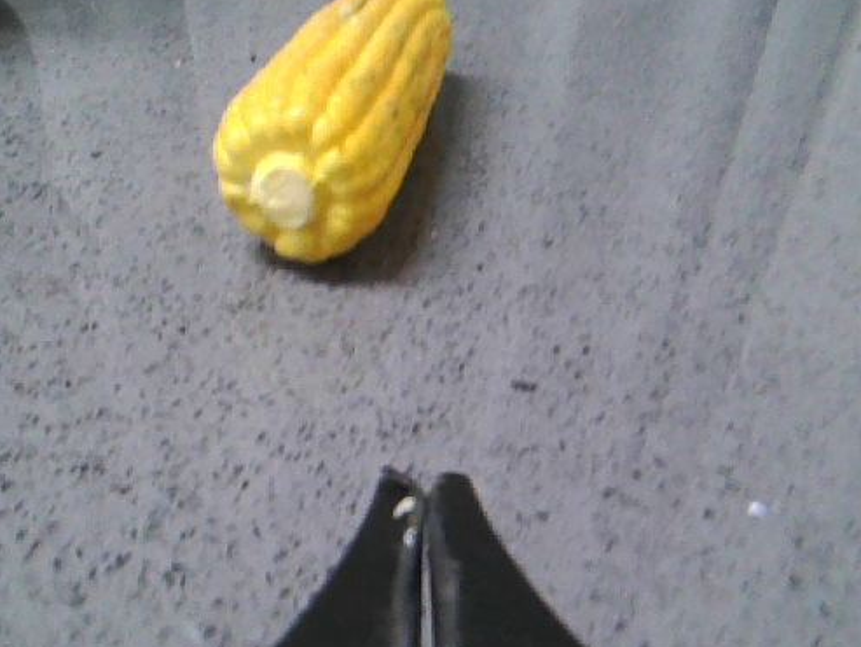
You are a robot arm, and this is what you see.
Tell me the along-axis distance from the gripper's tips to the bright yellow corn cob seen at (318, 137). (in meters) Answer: 0.112 m
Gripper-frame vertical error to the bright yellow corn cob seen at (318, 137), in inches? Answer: up: 1.4 in
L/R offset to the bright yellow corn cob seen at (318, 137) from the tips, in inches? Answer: left: 1.0 in
